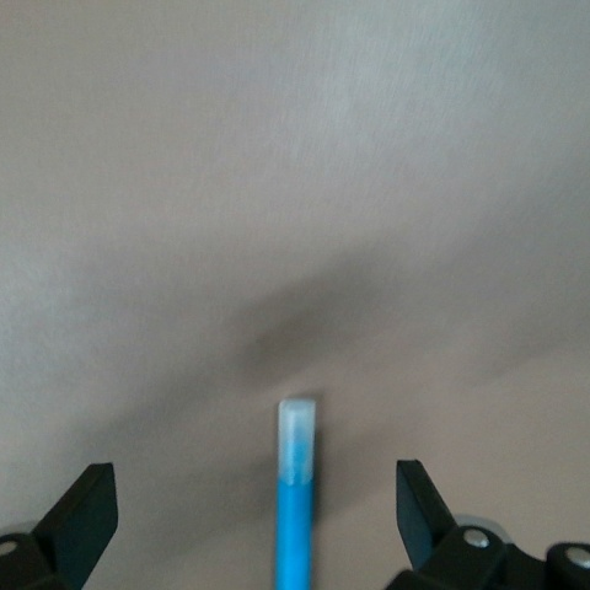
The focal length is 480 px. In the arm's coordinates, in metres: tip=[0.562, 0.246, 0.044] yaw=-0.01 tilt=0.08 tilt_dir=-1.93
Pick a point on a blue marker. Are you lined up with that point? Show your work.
Blue marker: at (298, 412)
Where the gripper would land: (265, 409)
Gap right in the picture ~ 0.014 m
Gap up in the picture ~ 0.001 m
Picture right, in the arm's axes = (cos(yaw), sin(yaw)) = (cos(-0.01), sin(-0.01)) = (1.000, -0.010)
Picture up, in the arm's axes = (-sin(yaw), cos(yaw)) = (0.010, 1.000)
Move = gap right * picture right + gap up * picture up = 0.014 * (1.000, -0.010) + 0.001 * (0.010, 1.000) = (0.014, 0.001) m
Target = tip + move = (0.562, 0.246) + (0.014, 0.001) = (0.576, 0.247) m
Distance to move = sqrt(0.014**2 + 0.001**2) = 0.014 m
Lined up (within 0.02 m)? 0.014 < 0.02, so yes
